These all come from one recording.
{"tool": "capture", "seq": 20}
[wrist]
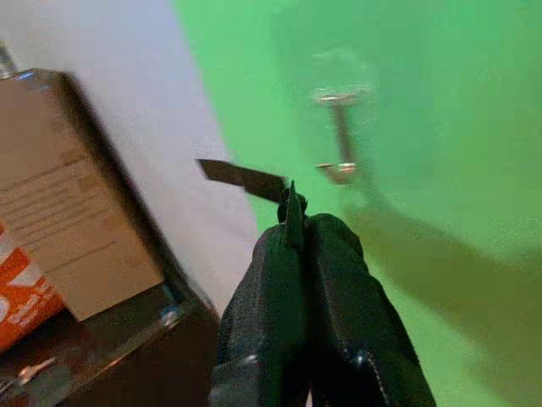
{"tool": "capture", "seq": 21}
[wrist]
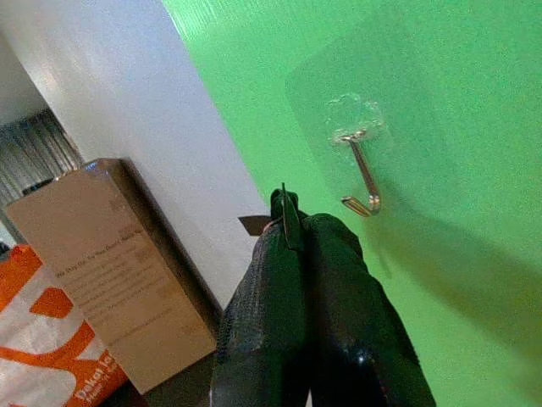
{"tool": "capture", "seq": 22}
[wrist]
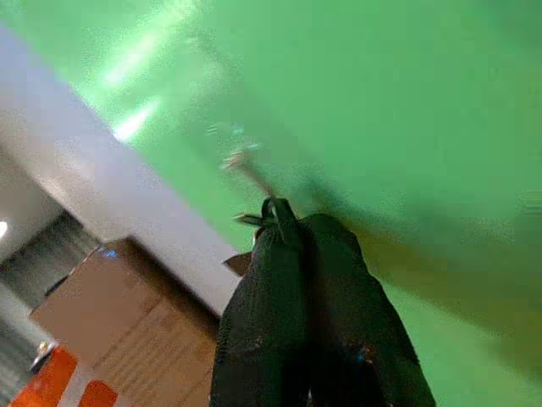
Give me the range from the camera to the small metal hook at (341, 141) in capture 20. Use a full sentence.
Relative to the camera, the small metal hook at (341, 141) in capture 20 sits at a depth of 11 cm.
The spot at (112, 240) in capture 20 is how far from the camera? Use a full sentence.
The picture puts the spot at (112, 240) in capture 20 at a depth of 56 cm.
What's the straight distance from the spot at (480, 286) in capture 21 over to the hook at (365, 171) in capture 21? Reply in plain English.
Straight-line distance, the spot at (480, 286) in capture 21 to the hook at (365, 171) in capture 21: 5 cm.
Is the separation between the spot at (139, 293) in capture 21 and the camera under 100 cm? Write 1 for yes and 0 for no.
1
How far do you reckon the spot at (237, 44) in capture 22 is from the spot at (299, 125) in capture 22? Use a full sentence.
The straight-line distance between the spot at (237, 44) in capture 22 and the spot at (299, 125) in capture 22 is 2 cm.
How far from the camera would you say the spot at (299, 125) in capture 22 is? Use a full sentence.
The distance from the camera to the spot at (299, 125) in capture 22 comes out to 8 cm.
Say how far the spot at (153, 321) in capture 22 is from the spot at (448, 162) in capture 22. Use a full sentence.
The distance of the spot at (153, 321) in capture 22 from the spot at (448, 162) in capture 22 is about 58 cm.
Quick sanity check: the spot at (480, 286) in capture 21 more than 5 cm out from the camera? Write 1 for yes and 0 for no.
1
